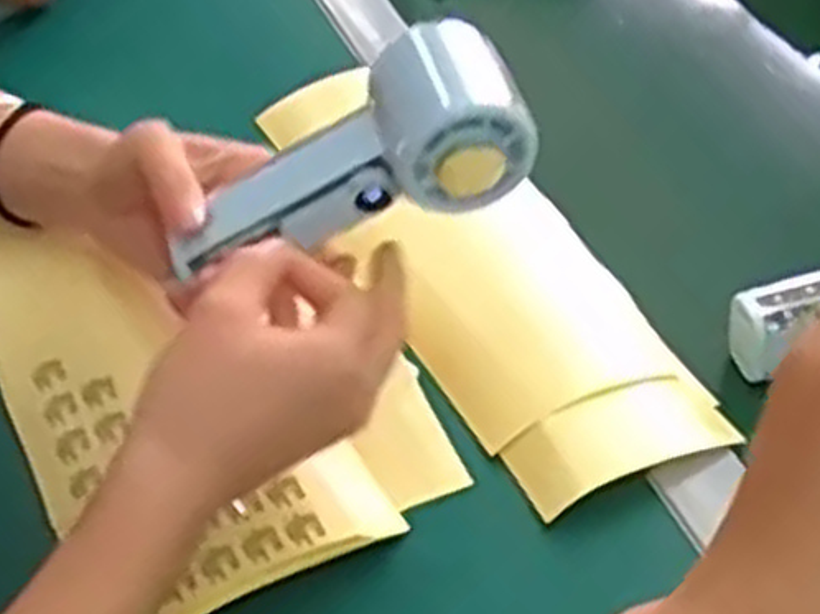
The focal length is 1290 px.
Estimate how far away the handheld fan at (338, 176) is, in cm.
52.9
